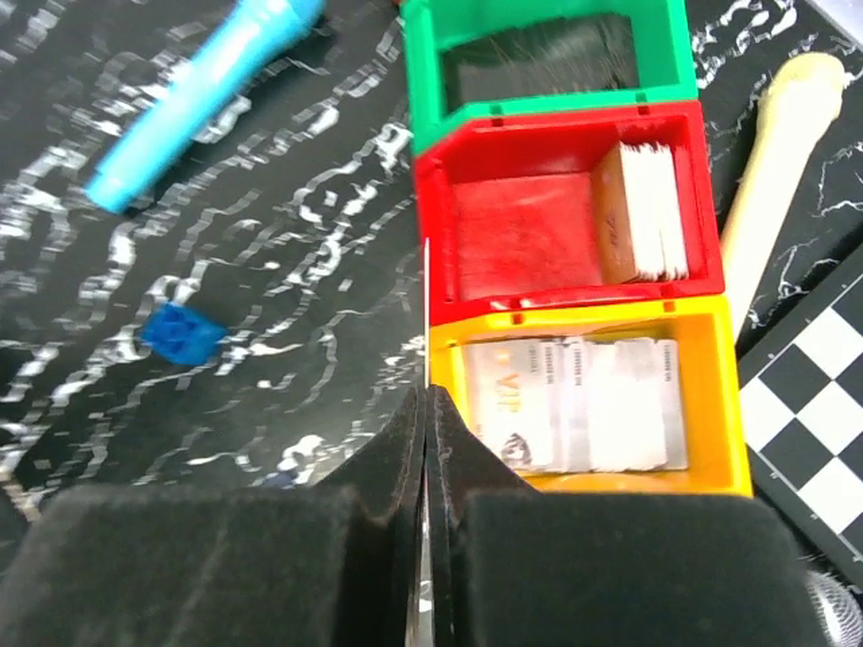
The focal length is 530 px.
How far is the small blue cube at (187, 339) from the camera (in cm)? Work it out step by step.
Actual size ≈ 4.9 cm
Edges: (150, 319), (213, 353)
Size in pixels = √((213 − 150)² + (353 − 319)²) = 72 px
Depth = focal length × actual size ÷ size in pixels = 530 × 4.9 ÷ 72 = 36.1 cm
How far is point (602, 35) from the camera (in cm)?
39.5
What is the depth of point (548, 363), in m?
0.36
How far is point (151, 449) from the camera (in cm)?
39.6
